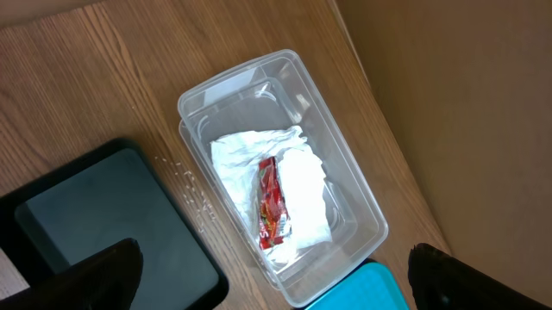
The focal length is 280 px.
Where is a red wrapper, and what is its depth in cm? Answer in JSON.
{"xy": [274, 226], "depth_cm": 41.2}
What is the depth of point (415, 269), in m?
0.092
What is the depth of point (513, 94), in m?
0.360
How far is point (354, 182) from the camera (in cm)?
42.7
